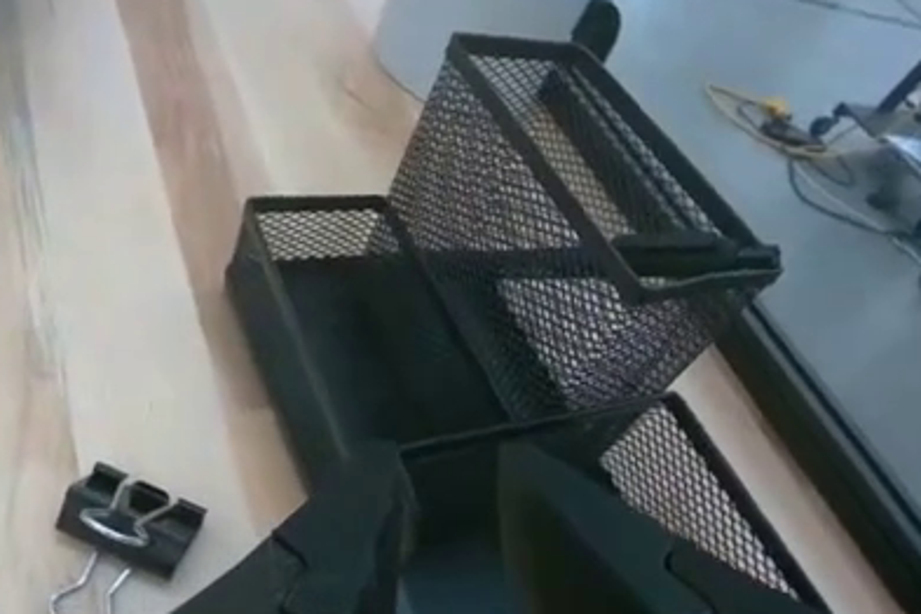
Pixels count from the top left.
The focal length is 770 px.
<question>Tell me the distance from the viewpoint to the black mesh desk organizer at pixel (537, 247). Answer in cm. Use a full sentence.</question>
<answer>The black mesh desk organizer at pixel (537, 247) lies at roughly 20.5 centimeters from the camera.</answer>
